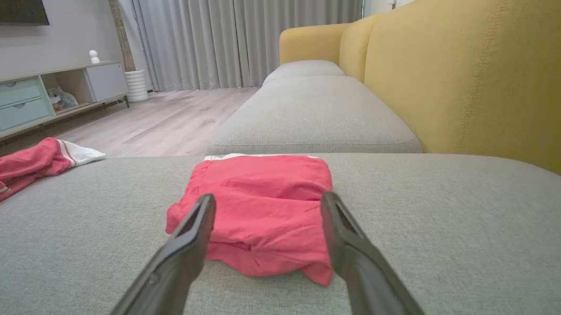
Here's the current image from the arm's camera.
(1) closer one? the yellow backrest at x=480, y=75 / the point at x=149, y=311
A: the yellow backrest at x=480, y=75
B: the point at x=149, y=311
Solution: B: the point at x=149, y=311
(2) closer one? the point at x=225, y=305 / the point at x=448, y=72
A: the point at x=448, y=72
B: the point at x=225, y=305
Solution: B: the point at x=225, y=305
(3) closer one? the point at x=511, y=201 / the point at x=215, y=6
A: the point at x=215, y=6
B: the point at x=511, y=201
Solution: B: the point at x=511, y=201
